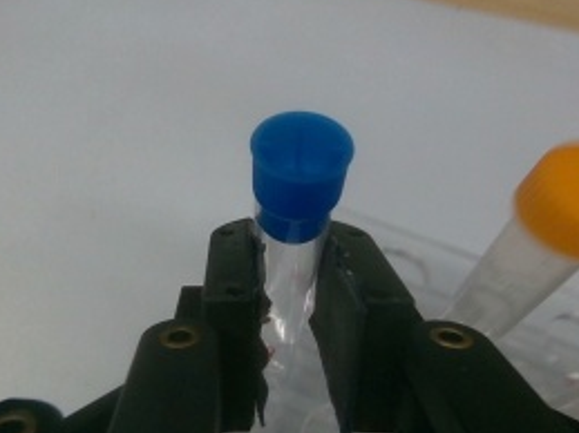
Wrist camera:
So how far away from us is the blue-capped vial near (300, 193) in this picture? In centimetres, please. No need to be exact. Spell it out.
seven centimetres
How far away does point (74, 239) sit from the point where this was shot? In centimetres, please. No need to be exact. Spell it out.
twenty-two centimetres
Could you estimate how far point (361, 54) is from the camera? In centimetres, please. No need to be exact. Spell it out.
thirty-one centimetres
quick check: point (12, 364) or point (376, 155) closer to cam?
point (12, 364)
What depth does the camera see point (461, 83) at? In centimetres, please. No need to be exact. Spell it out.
thirty centimetres
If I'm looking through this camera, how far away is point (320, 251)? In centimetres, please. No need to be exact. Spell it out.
nine centimetres
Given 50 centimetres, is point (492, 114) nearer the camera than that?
yes
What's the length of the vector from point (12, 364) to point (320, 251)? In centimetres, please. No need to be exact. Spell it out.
sixteen centimetres
